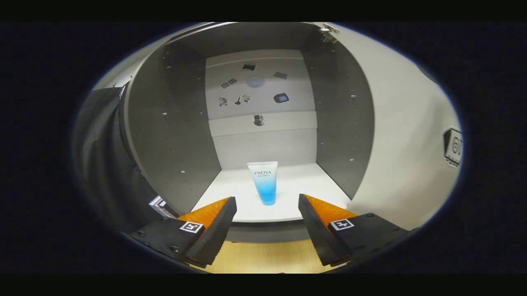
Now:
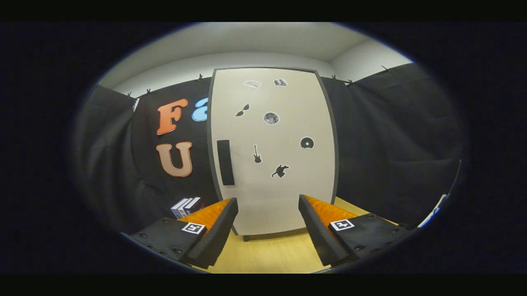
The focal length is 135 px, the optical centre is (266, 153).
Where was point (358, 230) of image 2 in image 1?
on the gripper
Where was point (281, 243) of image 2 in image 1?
[274, 249]
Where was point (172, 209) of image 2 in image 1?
[150, 204]
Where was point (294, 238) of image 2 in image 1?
[292, 243]
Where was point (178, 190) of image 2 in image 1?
hidden
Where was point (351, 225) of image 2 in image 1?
on the gripper
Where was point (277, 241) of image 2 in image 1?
[270, 246]
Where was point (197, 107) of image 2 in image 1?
hidden
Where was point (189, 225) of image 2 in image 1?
on the gripper
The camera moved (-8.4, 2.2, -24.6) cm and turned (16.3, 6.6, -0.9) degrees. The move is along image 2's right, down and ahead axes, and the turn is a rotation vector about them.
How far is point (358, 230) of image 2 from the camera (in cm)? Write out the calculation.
Match in image 1: it moves with the camera, so can't triangulate
Estimated depth ≈ 6.2 cm
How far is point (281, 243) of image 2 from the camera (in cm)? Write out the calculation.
Match in image 1: (274, 249)
Lens distortion: too large to triangulate
Estimated depth ≈ 50.2 cm
